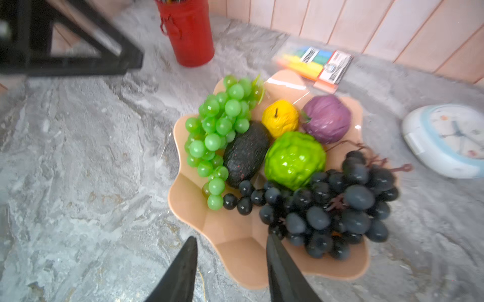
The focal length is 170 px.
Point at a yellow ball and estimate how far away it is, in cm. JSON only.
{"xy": [279, 121], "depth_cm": 21.6}
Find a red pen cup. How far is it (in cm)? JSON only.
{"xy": [185, 21], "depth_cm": 30.2}
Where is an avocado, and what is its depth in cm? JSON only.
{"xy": [244, 155], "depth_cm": 20.9}
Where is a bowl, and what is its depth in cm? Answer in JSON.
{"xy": [236, 234], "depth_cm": 19.0}
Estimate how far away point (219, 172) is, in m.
0.199
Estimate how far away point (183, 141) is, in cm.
22.9
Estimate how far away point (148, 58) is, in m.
0.405
